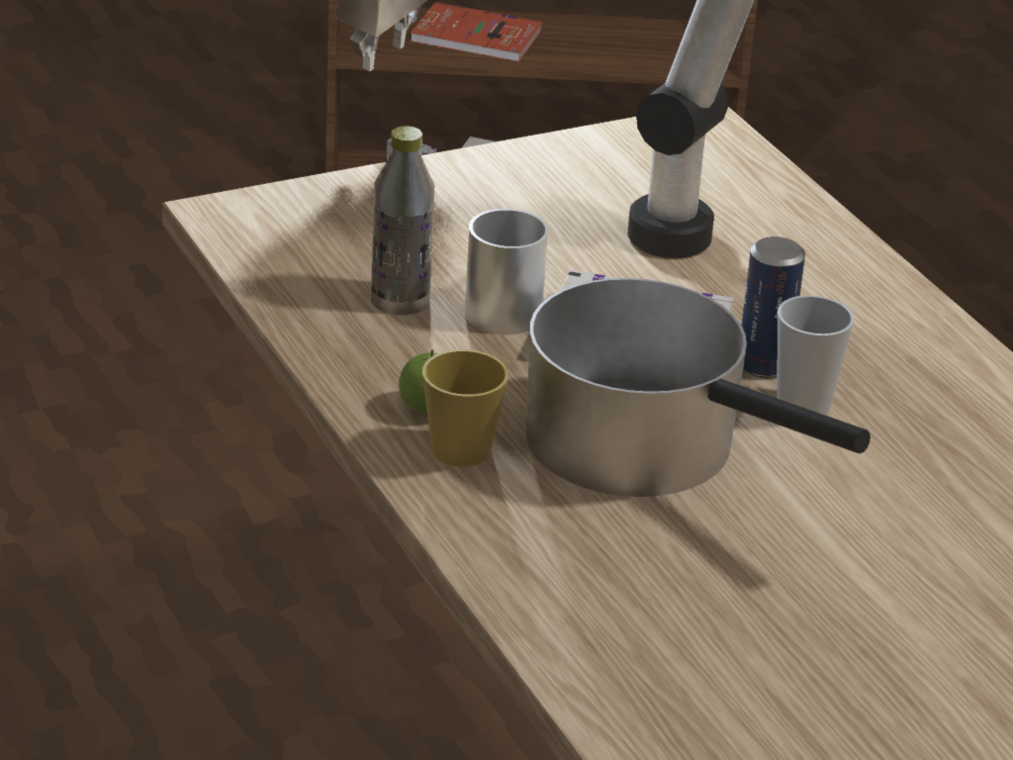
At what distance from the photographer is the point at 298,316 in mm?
2674

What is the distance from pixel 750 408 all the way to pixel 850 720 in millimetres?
317

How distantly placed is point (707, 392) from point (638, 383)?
0.20m

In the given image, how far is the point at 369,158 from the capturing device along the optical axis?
4.65m

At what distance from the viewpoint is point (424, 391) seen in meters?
2.45

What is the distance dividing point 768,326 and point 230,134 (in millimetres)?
2299

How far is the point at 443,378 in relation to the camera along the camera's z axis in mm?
2480

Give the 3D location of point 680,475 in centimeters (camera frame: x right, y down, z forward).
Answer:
(15.8, 8.7, 244.2)

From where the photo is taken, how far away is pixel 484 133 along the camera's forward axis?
478.6 cm

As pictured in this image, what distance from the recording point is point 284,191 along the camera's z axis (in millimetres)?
2887

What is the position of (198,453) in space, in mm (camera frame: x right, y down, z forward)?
(-449, 107, 3896)

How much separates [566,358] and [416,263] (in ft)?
0.65

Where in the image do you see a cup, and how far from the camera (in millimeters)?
[811,349], 2509 millimeters

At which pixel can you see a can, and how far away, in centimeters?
[766,299], 257.3 centimeters

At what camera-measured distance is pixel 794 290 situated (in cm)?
257.4

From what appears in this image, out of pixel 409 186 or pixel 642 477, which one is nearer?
pixel 642 477

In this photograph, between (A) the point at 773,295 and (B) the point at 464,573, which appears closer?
(B) the point at 464,573

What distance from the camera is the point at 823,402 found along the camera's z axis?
2.55 metres

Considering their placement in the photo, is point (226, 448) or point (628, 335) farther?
point (226, 448)
